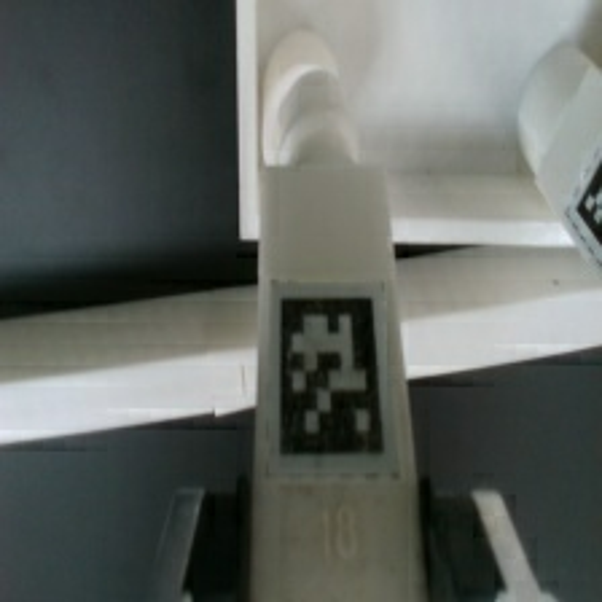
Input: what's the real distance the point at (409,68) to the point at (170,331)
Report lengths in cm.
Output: It comes to 12.9 cm.
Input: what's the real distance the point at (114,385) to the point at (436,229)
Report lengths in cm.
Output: It comes to 14.9 cm.
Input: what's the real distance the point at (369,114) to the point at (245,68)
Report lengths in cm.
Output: It comes to 6.5 cm.
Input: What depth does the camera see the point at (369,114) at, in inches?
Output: It's 7.5 in away.
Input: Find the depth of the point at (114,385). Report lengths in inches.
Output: Somewhere near 7.7 in.
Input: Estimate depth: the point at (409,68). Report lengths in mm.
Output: Its depth is about 186 mm.
